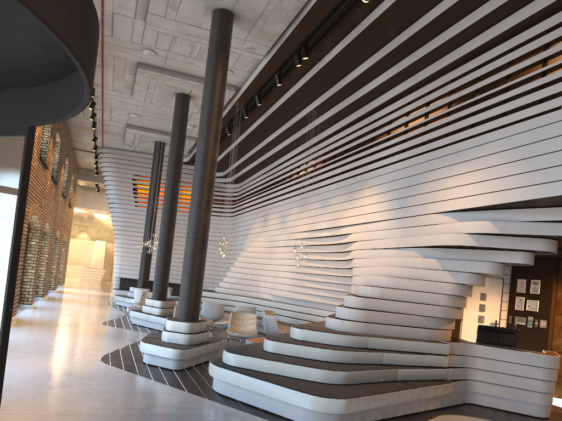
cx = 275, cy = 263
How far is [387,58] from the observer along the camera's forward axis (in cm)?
839

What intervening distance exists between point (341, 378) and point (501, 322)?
17.5ft

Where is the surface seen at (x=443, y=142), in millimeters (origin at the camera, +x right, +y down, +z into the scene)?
(2661, -1908, 7649)

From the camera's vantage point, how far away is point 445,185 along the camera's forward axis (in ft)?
24.6

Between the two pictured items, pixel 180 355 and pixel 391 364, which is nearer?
pixel 391 364

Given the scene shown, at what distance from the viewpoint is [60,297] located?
58.8ft

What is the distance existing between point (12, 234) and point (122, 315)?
11.3m

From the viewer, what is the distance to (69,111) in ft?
9.93

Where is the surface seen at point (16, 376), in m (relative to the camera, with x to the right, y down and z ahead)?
(-3.23, 1.42, 6.03)

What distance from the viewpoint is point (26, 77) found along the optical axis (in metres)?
3.21

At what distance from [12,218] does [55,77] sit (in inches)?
40.4

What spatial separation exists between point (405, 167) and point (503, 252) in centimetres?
243

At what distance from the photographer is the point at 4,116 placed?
11.4 ft

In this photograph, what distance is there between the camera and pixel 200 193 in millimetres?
8056

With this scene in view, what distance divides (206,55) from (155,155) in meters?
7.61

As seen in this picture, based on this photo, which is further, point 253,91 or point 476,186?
point 253,91

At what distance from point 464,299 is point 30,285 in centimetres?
1131

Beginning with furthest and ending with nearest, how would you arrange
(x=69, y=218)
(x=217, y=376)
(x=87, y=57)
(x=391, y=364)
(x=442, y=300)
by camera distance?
(x=69, y=218) → (x=442, y=300) → (x=391, y=364) → (x=217, y=376) → (x=87, y=57)

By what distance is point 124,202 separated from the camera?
2013cm

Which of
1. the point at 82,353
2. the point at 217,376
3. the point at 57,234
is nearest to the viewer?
the point at 217,376

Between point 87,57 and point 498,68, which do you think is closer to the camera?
point 87,57

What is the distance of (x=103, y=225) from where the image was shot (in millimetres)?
39384

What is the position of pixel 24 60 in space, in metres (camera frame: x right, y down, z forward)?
(-1.51, -1.23, 2.92)
